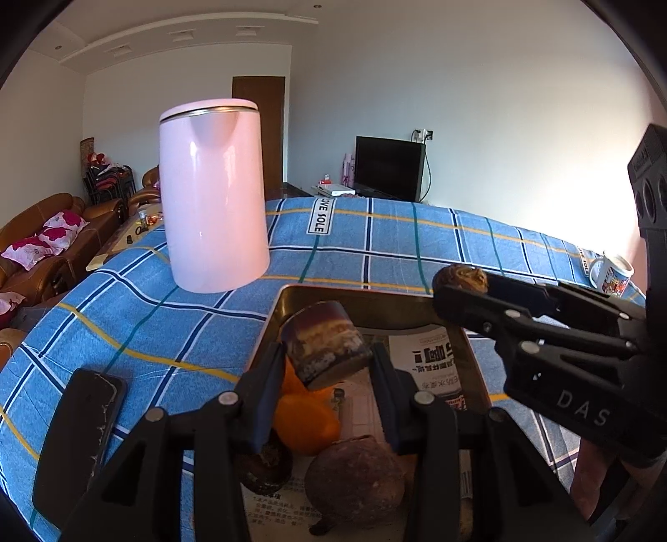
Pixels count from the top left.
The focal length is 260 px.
The depth at the spot at pixel (235,437) is 6.4cm.
The estimated depth of the spot at pixel (184,301) from the camera is 26.1cm.
The depth of the spot at pixel (279,156) exceeds that of the spot at pixel (153,347) by 378.6cm.
